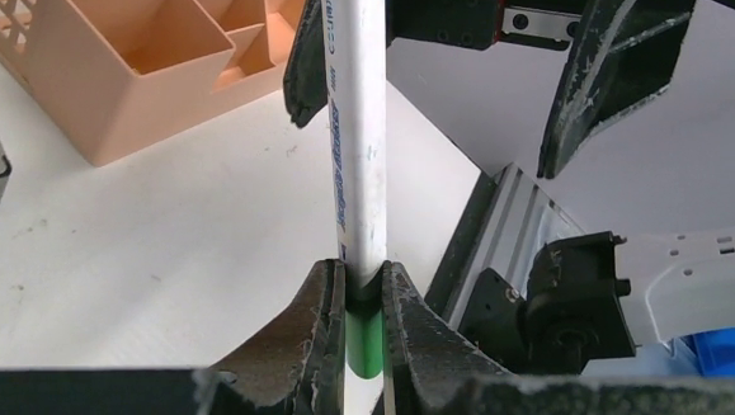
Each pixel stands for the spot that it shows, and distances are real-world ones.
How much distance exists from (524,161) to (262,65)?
386mm

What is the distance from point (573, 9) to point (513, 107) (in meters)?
0.47

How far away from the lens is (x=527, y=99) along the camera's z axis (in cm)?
65.0

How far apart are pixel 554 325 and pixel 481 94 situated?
351mm

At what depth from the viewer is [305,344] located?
3.45 inches

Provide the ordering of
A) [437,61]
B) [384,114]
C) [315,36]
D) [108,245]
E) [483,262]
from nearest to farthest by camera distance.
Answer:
[384,114], [315,36], [108,245], [483,262], [437,61]

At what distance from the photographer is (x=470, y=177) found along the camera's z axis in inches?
24.58

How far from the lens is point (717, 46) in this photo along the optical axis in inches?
22.10

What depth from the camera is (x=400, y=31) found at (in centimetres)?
22.2

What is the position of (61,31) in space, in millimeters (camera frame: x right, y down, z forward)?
(-173, -100, 311)

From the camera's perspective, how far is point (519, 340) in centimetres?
41.5

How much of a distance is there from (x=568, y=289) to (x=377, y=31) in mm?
310

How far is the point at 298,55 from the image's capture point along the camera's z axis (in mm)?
163

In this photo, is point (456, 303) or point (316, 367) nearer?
point (316, 367)

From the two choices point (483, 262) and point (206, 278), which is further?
point (483, 262)

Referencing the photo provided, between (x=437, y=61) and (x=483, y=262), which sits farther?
(x=437, y=61)

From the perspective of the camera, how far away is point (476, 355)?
83 mm

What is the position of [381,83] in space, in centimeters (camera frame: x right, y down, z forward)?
(0.3, -2.7, 11.8)

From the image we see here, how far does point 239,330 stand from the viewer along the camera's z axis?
355 millimetres

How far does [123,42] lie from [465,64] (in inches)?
15.14

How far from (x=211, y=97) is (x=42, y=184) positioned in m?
0.12

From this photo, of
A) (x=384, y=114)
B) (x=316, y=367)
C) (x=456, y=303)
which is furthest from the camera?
(x=456, y=303)

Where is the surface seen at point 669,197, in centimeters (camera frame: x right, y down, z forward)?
(36.6, -1.2, 66.0)
